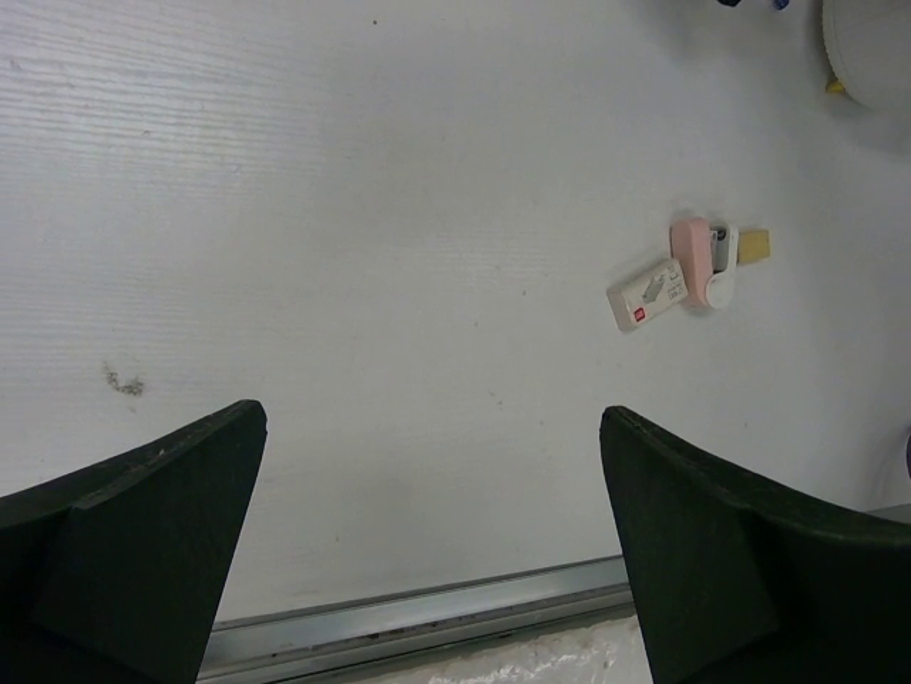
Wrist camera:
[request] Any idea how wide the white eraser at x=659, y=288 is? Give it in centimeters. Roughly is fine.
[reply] About 3 centimeters
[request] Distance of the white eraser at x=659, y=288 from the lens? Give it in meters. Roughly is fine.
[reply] About 0.38 meters
